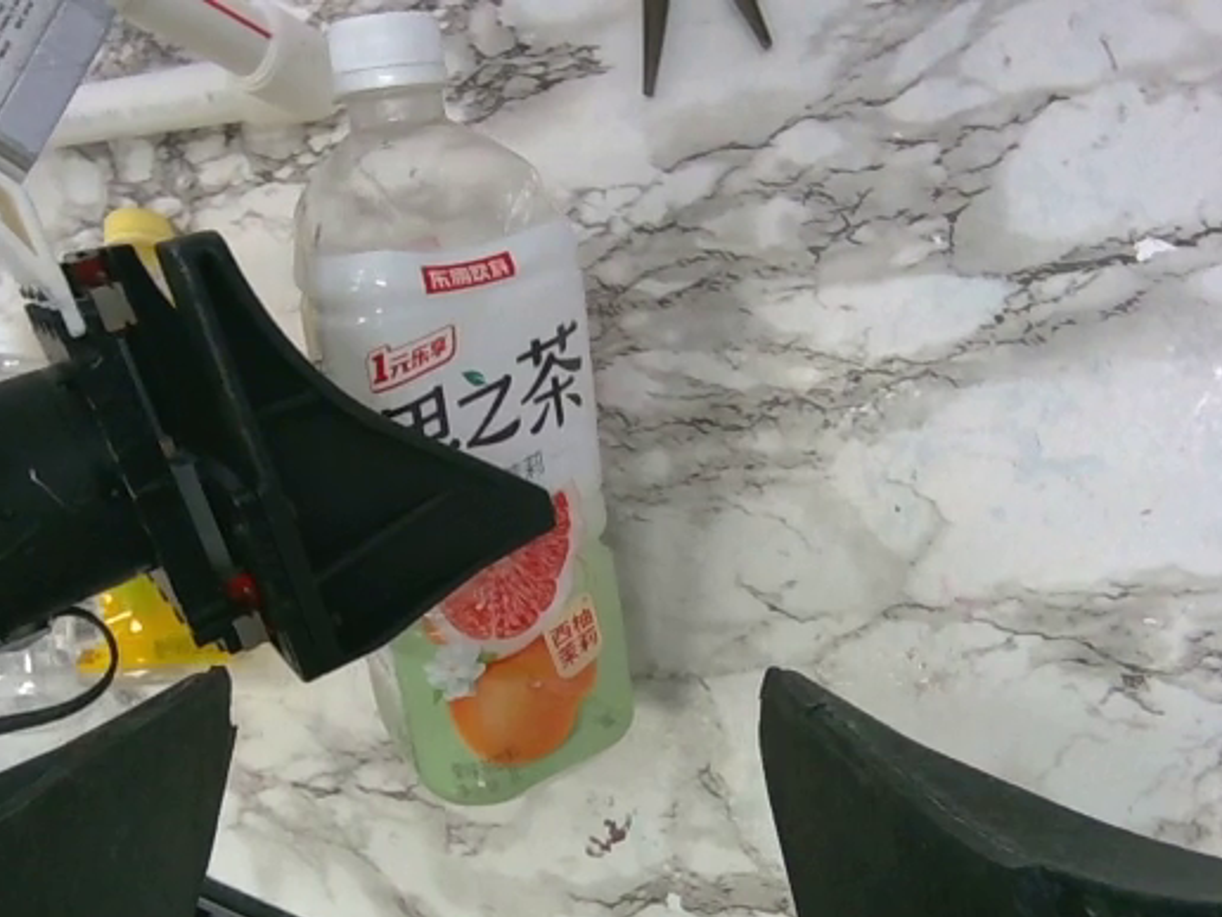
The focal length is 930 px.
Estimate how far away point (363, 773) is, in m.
0.42
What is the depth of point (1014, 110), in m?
0.28
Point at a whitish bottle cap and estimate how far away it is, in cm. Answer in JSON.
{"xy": [391, 48], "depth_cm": 23.0}
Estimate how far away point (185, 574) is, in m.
0.22
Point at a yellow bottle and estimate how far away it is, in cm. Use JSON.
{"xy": [155, 640], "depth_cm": 38.4}
